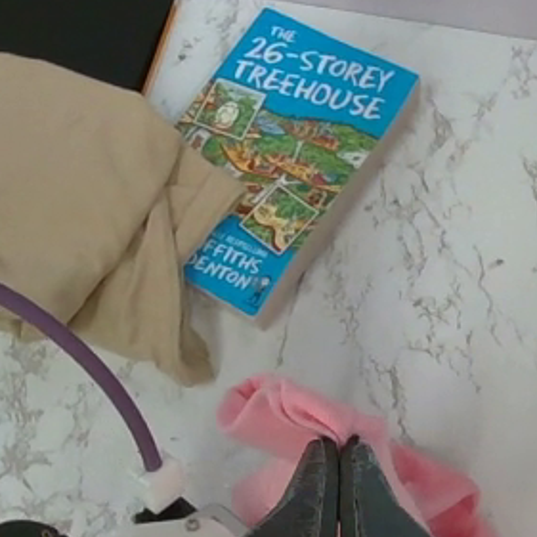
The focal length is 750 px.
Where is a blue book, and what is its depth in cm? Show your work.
Position in the image: (297, 113)
Opposite edges: (193, 283), (336, 41)
Span in the image = √((336 - 193)² + (283 - 41)²) = 281 px
True span ≈ 19.5 cm
Depth = focal length · true span / span in the image = 750 · 19.5 / 281 = 52.0 cm
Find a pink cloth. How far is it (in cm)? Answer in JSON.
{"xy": [274, 415], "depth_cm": 15.5}
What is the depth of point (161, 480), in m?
0.308
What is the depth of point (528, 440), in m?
0.460
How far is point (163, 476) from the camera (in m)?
0.309
